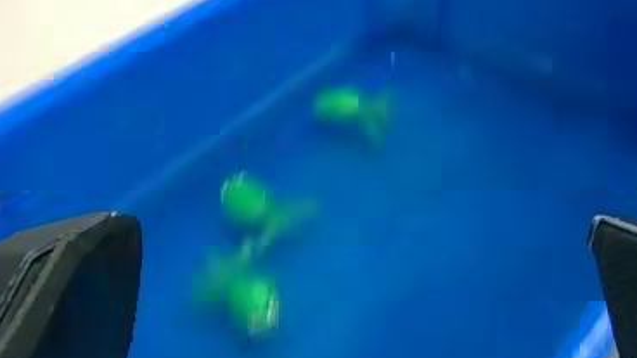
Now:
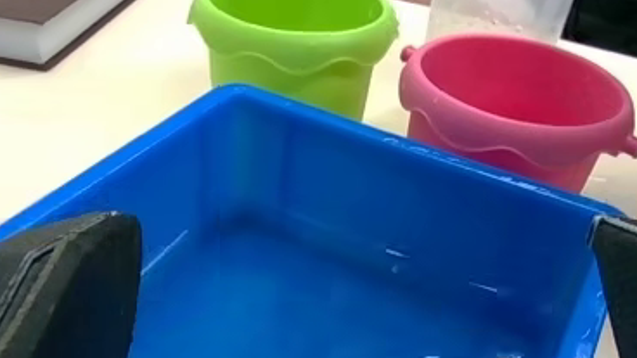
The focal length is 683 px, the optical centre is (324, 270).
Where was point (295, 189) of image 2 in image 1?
[455, 4]
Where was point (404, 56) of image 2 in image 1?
out of view
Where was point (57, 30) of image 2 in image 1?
out of view
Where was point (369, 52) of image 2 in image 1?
out of view
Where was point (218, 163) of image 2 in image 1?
out of view
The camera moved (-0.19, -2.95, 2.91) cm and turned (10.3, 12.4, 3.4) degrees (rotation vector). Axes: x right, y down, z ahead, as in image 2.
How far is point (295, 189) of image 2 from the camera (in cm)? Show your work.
In image 1: (455, 4)
Lens distortion: small
Corrected for the turn = (455, 4) rotated by (-10.3, -12.4, -3.4) degrees = (291, 138)
Disparity in y = 138 − 189 = -51 px
Pixels from centre = 138 − 270 = -132 px
Depth = (focal length × move down − pixels from centre × move ahead) / disparity = (683 × (-2.95) − (-132) × 2.91) / (-51) = (-2014.85 − (-384.12)) / (-51) = -1630.73 / (-51) = 32.0 cm
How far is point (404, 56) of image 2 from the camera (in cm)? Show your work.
In image 1: out of view, so can't triangulate
Depth ≈ 34.7 cm
